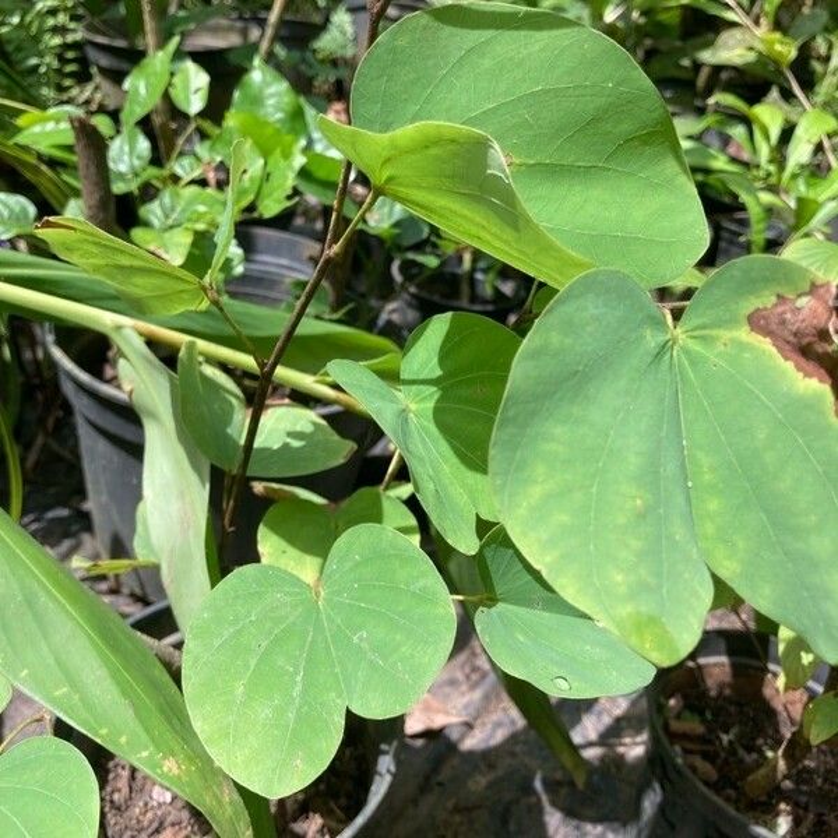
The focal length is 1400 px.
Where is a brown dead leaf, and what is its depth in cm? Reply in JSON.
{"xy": [430, 717], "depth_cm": 100.8}
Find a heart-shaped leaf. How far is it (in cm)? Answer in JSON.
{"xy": [312, 655], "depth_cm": 58.9}
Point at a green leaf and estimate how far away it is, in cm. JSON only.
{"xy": [168, 476], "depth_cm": 73.3}
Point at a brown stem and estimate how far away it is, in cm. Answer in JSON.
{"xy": [289, 333], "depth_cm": 62.0}
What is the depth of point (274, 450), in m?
0.737
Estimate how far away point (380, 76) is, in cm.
56.7
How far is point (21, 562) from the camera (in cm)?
61.7
